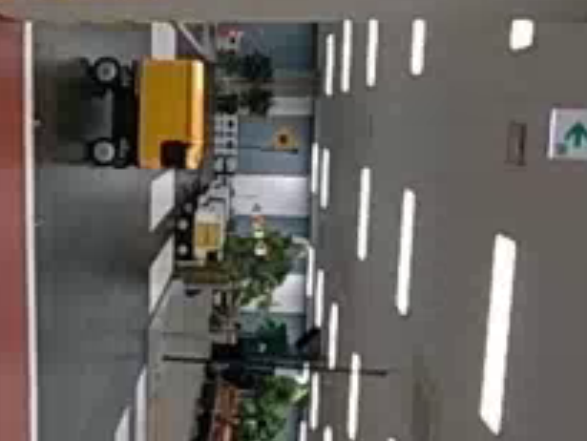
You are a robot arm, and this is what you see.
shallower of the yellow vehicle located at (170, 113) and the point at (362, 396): The yellow vehicle located at (170, 113).
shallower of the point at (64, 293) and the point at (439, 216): The point at (64, 293).
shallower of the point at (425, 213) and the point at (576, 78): The point at (576, 78).
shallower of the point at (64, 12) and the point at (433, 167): The point at (64, 12).
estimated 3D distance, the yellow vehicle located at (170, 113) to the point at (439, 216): 2.78 m.
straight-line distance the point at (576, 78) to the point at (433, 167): 2.51 m.
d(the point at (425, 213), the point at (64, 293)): 3.65 m.
